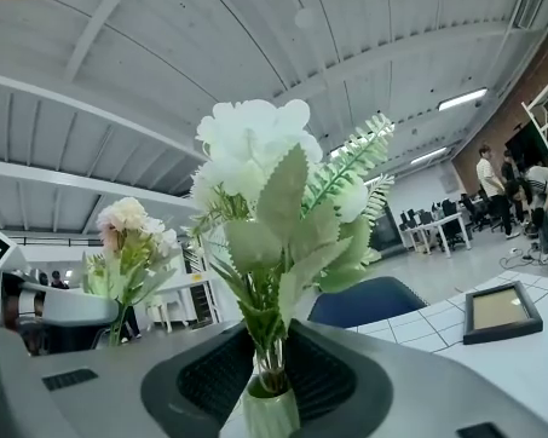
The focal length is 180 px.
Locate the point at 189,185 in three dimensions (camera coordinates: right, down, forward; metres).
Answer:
(-0.788, -0.318, 1.599)

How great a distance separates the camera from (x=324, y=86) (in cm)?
190.9

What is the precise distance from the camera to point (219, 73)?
162.5 centimetres

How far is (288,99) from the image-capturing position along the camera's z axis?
6.878 ft

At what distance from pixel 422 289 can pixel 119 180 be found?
3.826 metres

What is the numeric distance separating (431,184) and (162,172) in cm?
595.0

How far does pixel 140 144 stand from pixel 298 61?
188.4 cm

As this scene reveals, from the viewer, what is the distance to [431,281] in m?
2.287

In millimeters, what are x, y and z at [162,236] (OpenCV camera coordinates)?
(-156, 23, 230)

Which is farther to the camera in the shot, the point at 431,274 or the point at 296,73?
the point at 431,274

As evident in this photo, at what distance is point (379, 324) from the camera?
1.100 feet

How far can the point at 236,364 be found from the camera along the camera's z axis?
74mm

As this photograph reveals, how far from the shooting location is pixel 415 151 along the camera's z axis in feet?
13.607

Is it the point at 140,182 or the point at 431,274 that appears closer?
the point at 140,182

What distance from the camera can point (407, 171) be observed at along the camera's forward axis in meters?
4.426

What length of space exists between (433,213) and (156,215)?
530.1 centimetres

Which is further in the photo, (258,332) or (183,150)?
(183,150)
